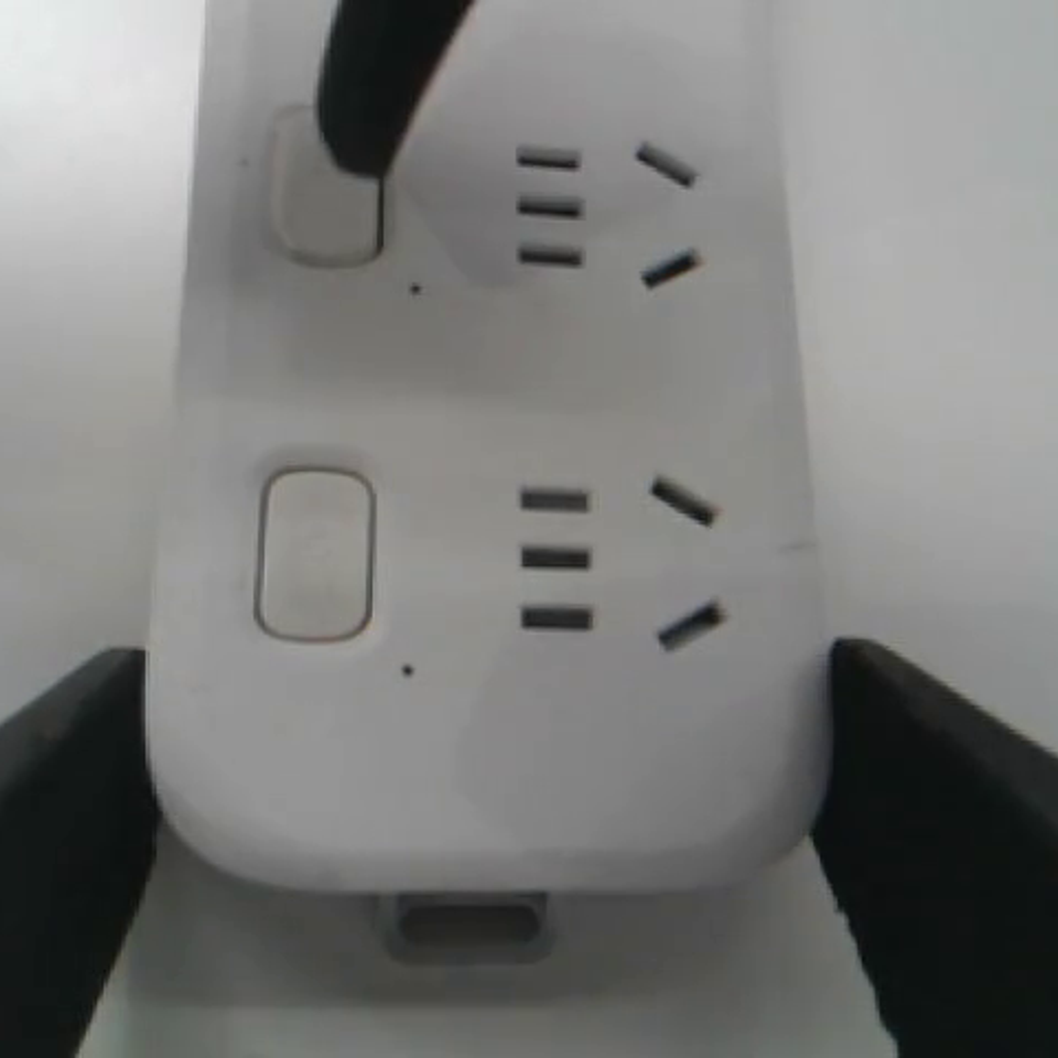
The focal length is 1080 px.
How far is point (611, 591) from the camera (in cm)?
11.1
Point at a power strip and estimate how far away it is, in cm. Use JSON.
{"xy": [481, 730], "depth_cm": 10.5}
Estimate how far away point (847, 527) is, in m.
0.149
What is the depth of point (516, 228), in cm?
12.1
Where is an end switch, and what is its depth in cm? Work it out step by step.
Location: (316, 554)
Edge pixels: (310, 642), (321, 469)
Span in pixels = sqrt((321 - 310)^2 + (642 - 469)^2) = 173 px
Actual span: about 1.7 cm
Depth = focal length * actual span / span in pixels = 1080 * 1.7 / 173 = 10.6 cm
